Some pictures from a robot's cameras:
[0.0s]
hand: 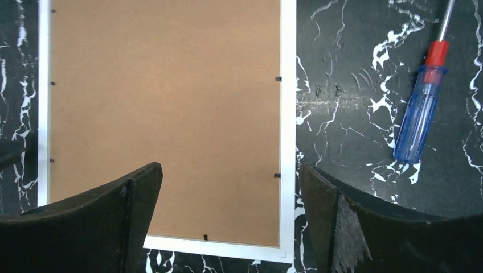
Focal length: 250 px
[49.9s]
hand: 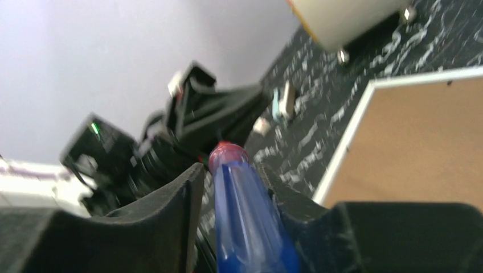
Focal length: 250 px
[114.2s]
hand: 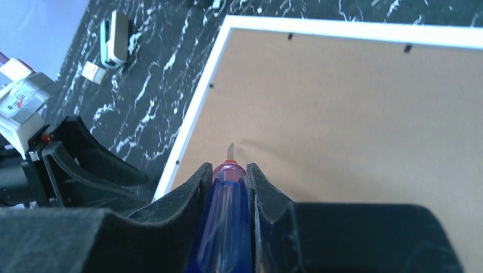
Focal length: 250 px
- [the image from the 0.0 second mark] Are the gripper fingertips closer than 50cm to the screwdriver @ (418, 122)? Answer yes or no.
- yes
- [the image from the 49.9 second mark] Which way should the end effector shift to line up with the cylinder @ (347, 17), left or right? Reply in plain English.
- That's right.
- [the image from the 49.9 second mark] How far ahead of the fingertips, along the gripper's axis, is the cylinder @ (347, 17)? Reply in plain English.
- Close to 35cm.
